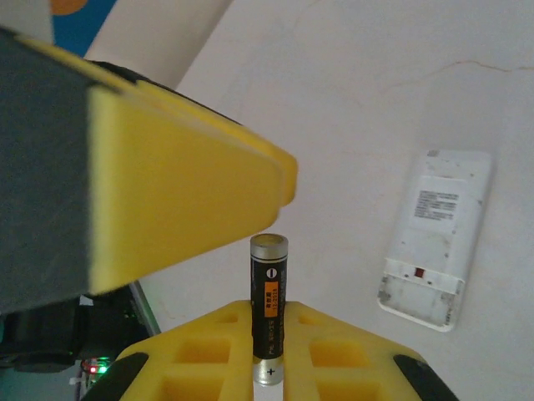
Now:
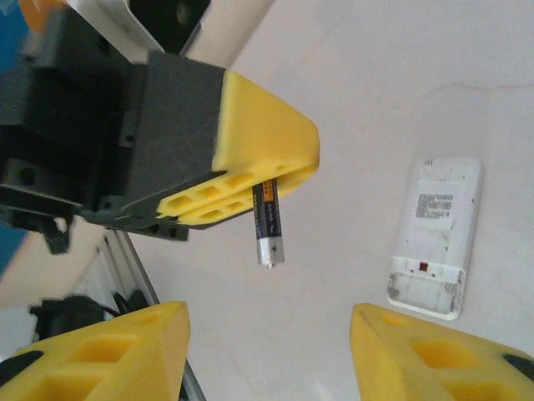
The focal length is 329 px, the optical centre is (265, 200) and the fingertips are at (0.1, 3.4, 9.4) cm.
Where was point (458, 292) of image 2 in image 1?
[455, 304]
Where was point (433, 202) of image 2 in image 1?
[435, 201]
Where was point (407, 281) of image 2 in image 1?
[400, 287]
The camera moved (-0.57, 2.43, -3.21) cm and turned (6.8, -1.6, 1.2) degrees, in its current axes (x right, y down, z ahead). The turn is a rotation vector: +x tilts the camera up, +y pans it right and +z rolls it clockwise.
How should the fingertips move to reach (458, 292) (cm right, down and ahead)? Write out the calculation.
In image 1: (455, 304)
Lens distortion: small
Without the rotation = (455, 304) rotated by (-6.8, 1.6, -1.2) degrees = (479, 347)
Disparity in y = 347 - 292 = 55 px
Pixels from centre = 347 - 200 = 147 px
Depth = (focal length * move down - pixels from centre * move ahead) / disparity = (329 * 2.43 - 147 * (-3.21)) / 55 = (799.47 - (-471.87)) / 55 = 1271.34 / 55 = 23.1 cm
Right of the camera ~ 13.7 cm
Down from the camera ~ 6.6 cm
From the fingertips = (right, down, depth) - fingertips = (13.7, 6.6, 23.1) - (0.1, 3.4, 9.4) = (13.6, 3.2, 13.7) cm
Would closing now pinch that exact spot? no
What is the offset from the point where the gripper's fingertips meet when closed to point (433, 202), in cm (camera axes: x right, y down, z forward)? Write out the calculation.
In image 1: (435, 201)
Lens distortion: small
Without the rotation = (435, 201) rotated by (-6.8, 1.6, -1.2) degrees = (448, 237)
Disparity in y = 237 - 202 = 35 px
Pixels from centre = 237 - 200 = 37 px
Depth = (focal length * move down - pixels from centre * move ahead) / disparity = (329 * 2.43 - 37 * (-3.21)) / 35 = (799.47 - (-118.77)) / 35 = 918.24 / 35 = 26.2 cm
Right of the camera = (x - centre x) * depth / focal length = (433 - 265) * 26.2 / 329 = 13.4 cm
Down from the camera = (y - centre y) * depth / focal length = (202 - 200) * 26.2 / 329 = 0.2 cm
From the fingertips = (right, down, depth) - fingertips = (13.4, 0.2, 26.2) - (0.1, 3.4, 9.4) = (13.3, -3.2, 16.8) cm
Would closing now pinch that exact spot? no
